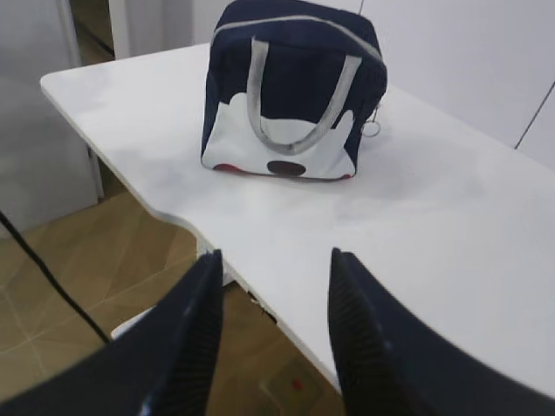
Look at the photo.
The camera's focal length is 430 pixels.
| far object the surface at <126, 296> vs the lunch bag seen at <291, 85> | surface at <126, 296> |
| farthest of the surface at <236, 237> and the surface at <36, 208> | surface at <36, 208> |
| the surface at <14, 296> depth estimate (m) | 1.32 |
